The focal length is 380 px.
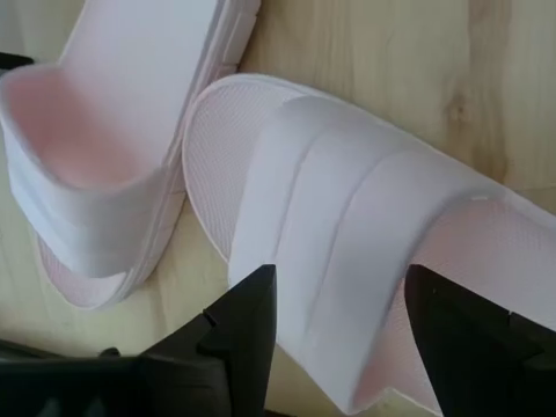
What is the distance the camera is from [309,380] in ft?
0.637

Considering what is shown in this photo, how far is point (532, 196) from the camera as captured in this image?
0.122 metres

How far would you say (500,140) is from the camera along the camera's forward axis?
0.125 meters

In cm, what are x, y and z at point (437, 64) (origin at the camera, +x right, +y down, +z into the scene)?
(5.8, -5.2, 13.2)

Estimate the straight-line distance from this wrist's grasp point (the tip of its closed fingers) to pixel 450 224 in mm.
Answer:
50

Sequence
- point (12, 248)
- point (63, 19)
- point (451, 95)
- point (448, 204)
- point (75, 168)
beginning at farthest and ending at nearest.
point (12, 248) → point (63, 19) → point (75, 168) → point (451, 95) → point (448, 204)

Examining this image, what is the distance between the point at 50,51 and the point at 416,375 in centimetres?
27.5

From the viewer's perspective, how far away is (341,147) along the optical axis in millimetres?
114

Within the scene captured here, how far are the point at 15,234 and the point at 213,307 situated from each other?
30.1 centimetres

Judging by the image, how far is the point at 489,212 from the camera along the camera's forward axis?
12.3 centimetres

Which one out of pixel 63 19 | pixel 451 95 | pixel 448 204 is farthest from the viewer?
pixel 63 19

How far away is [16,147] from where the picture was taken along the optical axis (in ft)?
0.575

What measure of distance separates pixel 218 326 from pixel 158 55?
0.145 metres

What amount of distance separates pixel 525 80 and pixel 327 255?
88mm

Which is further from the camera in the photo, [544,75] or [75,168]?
[75,168]

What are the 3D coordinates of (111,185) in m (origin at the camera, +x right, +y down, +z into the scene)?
(-0.073, -0.010, 0.171)

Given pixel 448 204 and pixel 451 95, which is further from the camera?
pixel 451 95

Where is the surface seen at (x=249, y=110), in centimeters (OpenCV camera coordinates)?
(-1.1, -4.0, 15.5)

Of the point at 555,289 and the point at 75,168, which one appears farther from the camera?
the point at 75,168

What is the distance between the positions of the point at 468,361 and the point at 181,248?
0.575 feet

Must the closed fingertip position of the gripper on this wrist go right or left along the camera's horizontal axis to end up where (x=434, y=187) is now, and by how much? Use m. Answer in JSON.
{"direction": "right", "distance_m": 0.025}

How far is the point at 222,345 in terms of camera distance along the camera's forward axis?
0.062 m

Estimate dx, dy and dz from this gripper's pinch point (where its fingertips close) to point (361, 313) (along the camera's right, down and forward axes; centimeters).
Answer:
(0.7, 1.2, 0.4)

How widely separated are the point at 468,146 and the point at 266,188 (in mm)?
74

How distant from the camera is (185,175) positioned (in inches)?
7.13

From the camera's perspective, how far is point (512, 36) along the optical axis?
0.118 meters

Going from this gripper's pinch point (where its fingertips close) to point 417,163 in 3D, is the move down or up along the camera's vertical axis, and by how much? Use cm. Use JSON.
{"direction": "up", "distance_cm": 3.3}
